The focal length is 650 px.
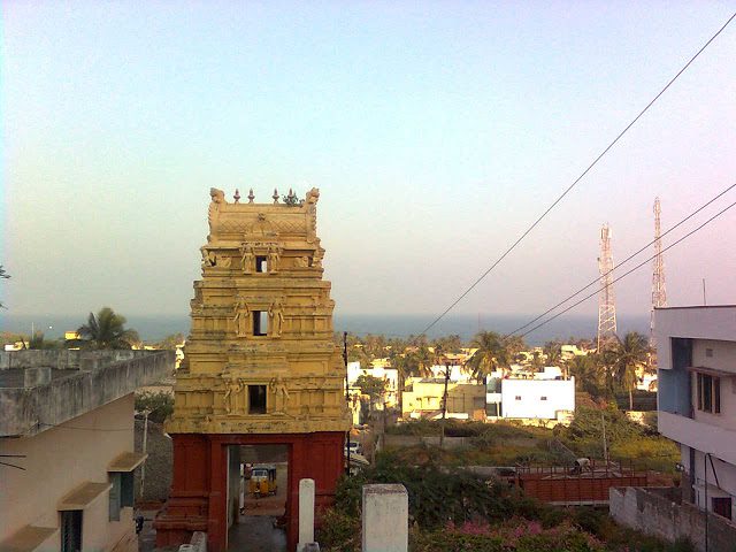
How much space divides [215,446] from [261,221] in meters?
6.72

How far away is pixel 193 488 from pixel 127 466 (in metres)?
3.36

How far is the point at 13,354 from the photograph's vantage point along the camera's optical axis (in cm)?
1586

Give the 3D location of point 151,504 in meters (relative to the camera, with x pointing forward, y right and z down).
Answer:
(28.84, -9.67, 10.18)

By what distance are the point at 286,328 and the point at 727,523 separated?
12.4 meters

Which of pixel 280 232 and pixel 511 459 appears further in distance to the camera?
pixel 511 459

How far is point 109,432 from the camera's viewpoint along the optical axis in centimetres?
1502

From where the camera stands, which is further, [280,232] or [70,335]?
[70,335]

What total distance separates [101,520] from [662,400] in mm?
17217

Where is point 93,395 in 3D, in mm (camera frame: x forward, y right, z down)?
(11688, -4958, 2152)

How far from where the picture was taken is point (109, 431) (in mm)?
15023

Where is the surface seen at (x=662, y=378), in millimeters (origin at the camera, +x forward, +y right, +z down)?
(21234, 9688, 3380)

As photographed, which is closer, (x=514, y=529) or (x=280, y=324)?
(x=514, y=529)

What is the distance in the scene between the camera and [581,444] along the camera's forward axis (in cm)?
3925

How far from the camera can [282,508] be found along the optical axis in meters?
27.7

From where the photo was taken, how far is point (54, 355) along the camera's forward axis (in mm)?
16375

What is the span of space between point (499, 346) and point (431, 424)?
58.4 feet

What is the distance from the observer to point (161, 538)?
17.9 metres

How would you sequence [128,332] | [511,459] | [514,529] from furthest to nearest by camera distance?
[128,332]
[511,459]
[514,529]

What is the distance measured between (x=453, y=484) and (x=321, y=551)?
4.61 metres

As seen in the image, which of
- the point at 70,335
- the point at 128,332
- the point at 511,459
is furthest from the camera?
the point at 70,335

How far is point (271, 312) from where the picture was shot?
18844 millimetres

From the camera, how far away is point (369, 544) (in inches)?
288
